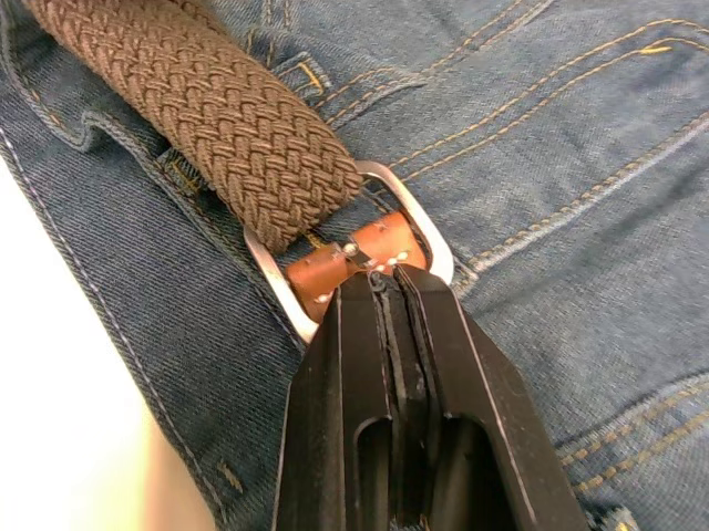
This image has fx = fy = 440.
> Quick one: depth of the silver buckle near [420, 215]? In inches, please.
4.4
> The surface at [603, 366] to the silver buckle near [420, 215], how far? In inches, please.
2.1
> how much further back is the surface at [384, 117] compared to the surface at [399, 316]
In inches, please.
2.2
